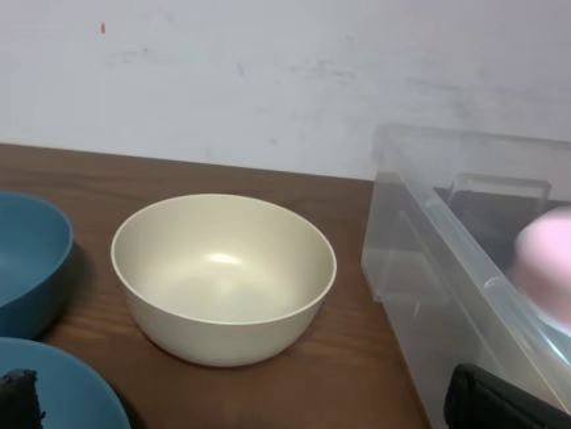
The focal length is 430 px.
**Question:** Tell me whether the cream bowl at pixel x=224, y=262 sits left of the fingers. (yes/no)
**Answer:** Yes.

**Question:** remaining end effector advance to the cream bowl at pixel x=224, y=262?
**Answer:** 27.8 centimeters ahead.

